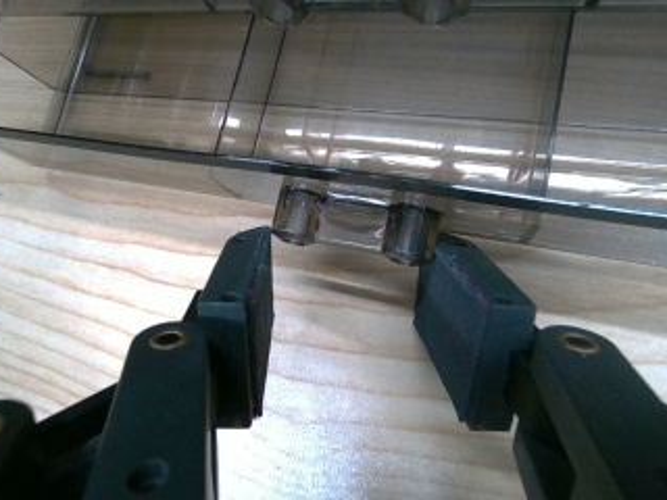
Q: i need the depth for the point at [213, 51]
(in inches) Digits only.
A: 5.4
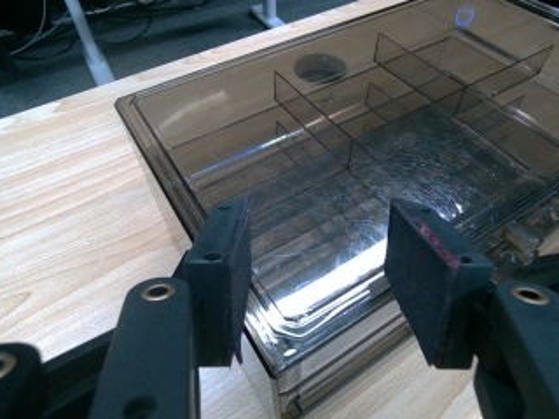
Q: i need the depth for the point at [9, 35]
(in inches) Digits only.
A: 60.4
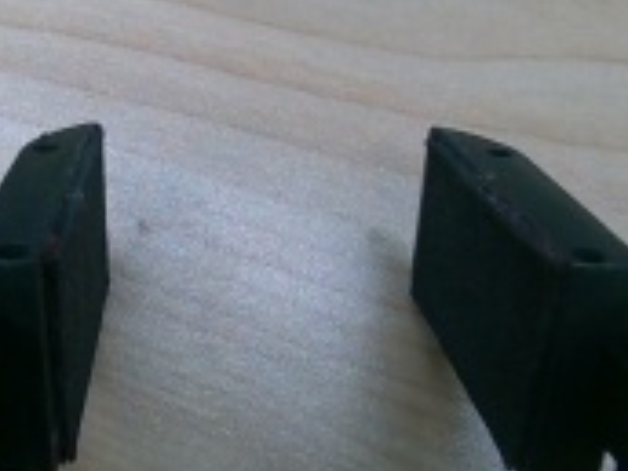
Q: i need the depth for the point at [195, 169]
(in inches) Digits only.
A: 4.6
